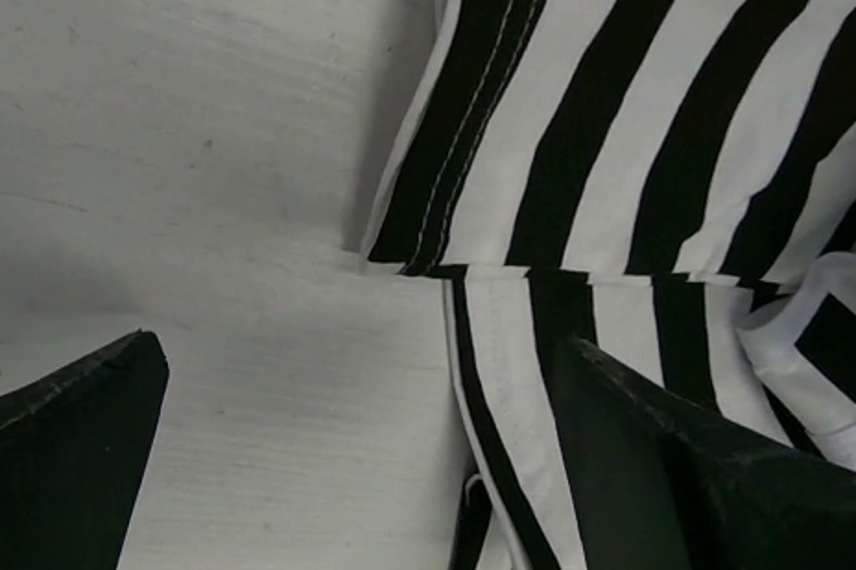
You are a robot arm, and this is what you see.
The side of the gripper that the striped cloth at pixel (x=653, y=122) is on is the right.
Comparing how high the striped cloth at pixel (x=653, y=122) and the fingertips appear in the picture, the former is higher.
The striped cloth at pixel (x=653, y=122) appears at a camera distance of 0.184 m.
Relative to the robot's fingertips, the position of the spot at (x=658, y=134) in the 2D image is higher.
